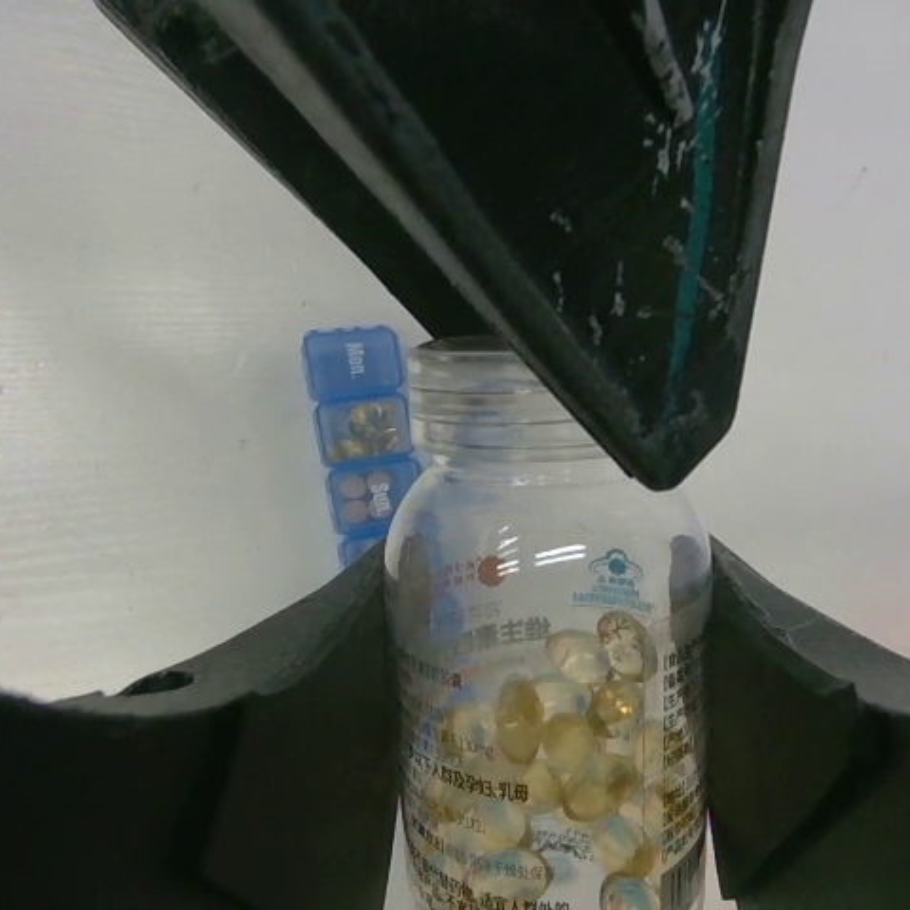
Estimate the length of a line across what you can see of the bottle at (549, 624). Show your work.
Actual size ≈ 4.4 cm
Edge pixels: (391, 624), (704, 624)
Size in pixels = 704 − 391 = 313 px
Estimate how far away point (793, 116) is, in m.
0.473
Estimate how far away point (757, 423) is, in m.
0.426
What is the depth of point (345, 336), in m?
0.305
